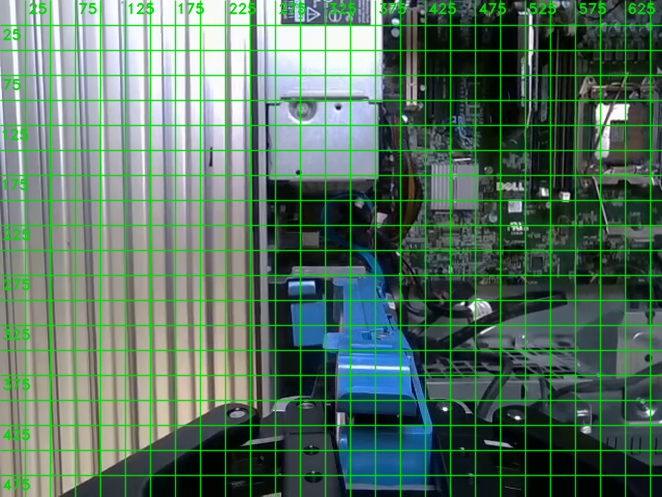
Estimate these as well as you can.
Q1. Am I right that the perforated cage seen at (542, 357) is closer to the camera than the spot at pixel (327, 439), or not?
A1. no

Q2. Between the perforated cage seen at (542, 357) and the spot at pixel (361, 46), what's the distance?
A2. 30.2 centimeters

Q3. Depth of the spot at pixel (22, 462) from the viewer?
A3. 40.4 centimeters

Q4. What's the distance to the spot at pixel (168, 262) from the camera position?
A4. 39.3 centimeters

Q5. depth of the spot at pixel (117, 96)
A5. 38.3 centimeters

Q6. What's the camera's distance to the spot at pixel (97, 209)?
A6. 38.8 centimeters

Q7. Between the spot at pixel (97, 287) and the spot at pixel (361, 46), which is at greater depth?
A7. the spot at pixel (97, 287)

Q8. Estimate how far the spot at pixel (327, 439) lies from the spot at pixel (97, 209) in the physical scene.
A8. 37.8 centimeters

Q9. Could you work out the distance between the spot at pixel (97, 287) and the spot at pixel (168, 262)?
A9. 7.3 centimeters

